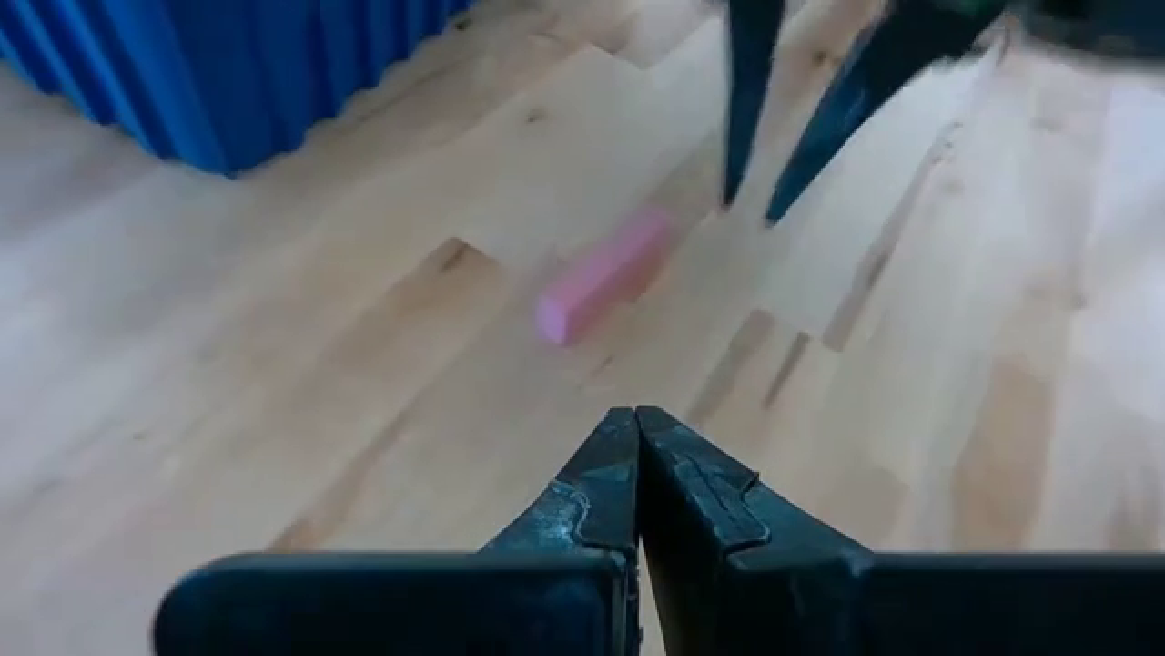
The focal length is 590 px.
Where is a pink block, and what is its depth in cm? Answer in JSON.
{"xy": [605, 281], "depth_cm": 26.8}
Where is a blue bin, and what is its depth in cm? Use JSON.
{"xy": [215, 73], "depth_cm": 23.3}
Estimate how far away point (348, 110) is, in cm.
31.0
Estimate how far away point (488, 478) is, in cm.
21.1
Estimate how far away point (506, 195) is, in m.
0.290
